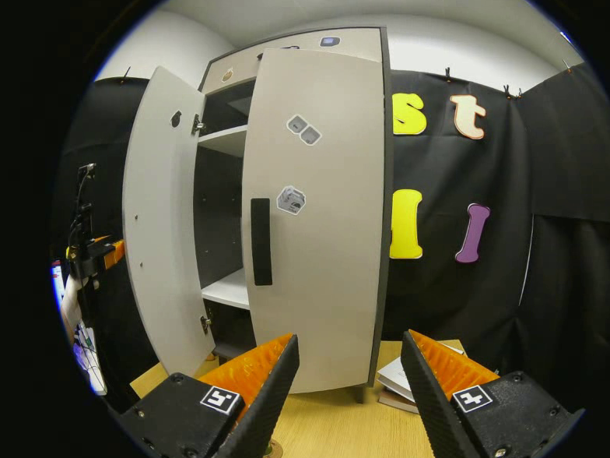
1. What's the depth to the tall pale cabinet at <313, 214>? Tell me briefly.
36.6 centimeters, roughly.
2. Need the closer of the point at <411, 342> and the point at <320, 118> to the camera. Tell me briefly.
The point at <411, 342>.
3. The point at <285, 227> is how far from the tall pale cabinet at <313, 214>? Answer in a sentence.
They're about 4.8 centimeters apart.
